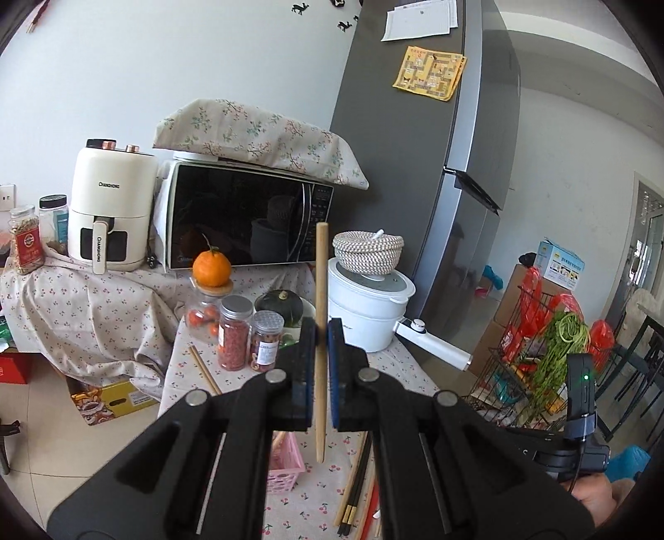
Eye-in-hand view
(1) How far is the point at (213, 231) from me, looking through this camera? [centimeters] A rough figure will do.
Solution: 56 centimeters
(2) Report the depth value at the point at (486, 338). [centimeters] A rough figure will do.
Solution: 103 centimeters
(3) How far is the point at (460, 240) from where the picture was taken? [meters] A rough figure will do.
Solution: 0.75 meters
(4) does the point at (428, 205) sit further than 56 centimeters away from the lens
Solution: Yes
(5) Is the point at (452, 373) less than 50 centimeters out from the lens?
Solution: No
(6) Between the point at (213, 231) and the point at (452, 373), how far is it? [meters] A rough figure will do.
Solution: 1.19 meters
